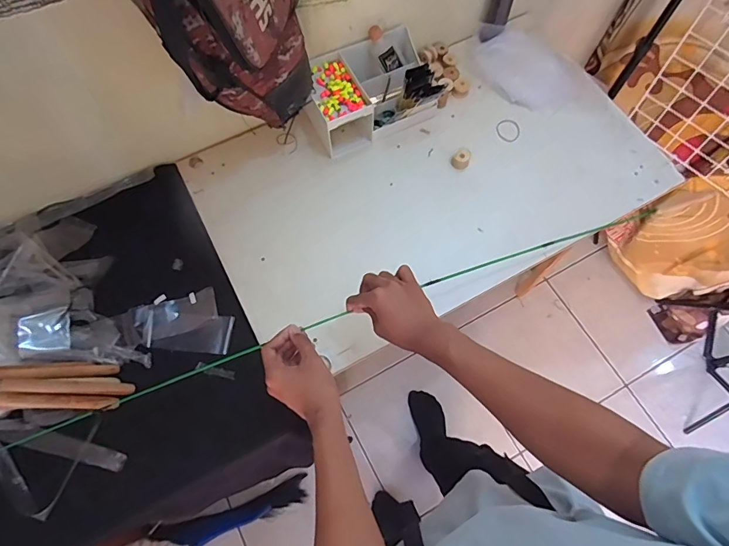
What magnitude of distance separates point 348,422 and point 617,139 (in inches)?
39.06

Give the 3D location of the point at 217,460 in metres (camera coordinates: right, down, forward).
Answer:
(-0.232, 0.296, 0.699)

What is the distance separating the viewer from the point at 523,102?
86.8cm

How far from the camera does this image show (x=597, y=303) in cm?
144.1

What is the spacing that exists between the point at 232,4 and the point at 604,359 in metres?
1.39

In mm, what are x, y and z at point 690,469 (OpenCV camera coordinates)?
(217, 131, 295)

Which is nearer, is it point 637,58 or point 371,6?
point 371,6

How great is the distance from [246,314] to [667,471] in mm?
582

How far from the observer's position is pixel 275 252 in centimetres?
77.4

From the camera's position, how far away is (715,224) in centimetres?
113.5

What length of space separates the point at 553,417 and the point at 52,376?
2.000ft

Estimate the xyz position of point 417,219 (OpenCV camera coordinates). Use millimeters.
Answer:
(97, -97, 808)

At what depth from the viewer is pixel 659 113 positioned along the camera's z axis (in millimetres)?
1084

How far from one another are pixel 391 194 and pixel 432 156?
11.5 cm

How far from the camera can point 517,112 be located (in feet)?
2.83

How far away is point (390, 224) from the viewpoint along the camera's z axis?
802 mm

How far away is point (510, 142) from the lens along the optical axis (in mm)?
851

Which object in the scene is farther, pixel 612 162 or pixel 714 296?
pixel 714 296

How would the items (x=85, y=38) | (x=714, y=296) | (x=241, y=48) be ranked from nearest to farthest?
(x=241, y=48) → (x=85, y=38) → (x=714, y=296)

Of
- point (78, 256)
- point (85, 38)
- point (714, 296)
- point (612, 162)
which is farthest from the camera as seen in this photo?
point (714, 296)

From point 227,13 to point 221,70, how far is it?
95 millimetres

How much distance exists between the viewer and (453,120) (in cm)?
87.0

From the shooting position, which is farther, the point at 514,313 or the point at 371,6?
the point at 514,313
